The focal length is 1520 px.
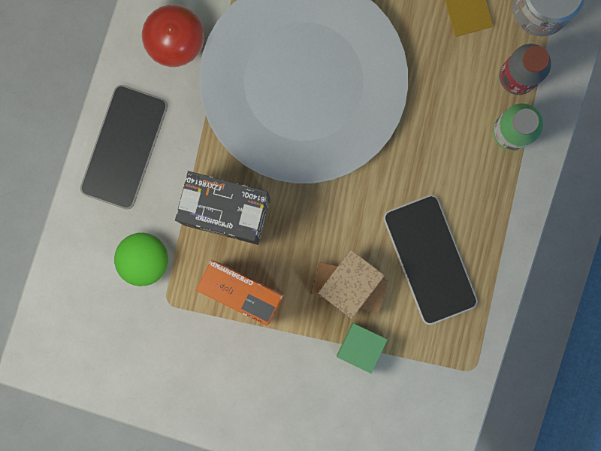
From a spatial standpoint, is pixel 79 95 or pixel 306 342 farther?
pixel 79 95

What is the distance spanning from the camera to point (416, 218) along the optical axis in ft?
6.287

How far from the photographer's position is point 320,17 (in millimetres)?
1928

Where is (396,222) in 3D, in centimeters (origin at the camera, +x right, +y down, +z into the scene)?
(12.0, -0.4, 191.6)

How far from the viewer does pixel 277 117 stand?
1925 mm

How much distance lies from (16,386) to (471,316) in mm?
579

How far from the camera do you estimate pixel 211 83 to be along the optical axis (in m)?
1.912

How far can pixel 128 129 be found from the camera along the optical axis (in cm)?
192.1

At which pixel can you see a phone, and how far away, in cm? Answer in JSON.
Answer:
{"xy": [430, 259], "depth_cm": 191.4}

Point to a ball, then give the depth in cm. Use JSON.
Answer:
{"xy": [140, 259], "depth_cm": 185.6}

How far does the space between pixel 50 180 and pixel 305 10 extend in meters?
0.874

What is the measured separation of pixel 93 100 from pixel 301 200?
29.3 centimetres

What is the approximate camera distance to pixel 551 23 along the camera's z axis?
1.836 meters

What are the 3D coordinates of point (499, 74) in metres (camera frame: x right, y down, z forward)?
(0.252, -0.190, 1.925)

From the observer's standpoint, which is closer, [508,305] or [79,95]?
[508,305]

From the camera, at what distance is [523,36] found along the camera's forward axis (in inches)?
76.13

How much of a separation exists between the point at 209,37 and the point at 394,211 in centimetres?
31.8

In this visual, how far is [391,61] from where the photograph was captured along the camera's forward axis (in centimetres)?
191.5

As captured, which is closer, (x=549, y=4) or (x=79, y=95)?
(x=549, y=4)
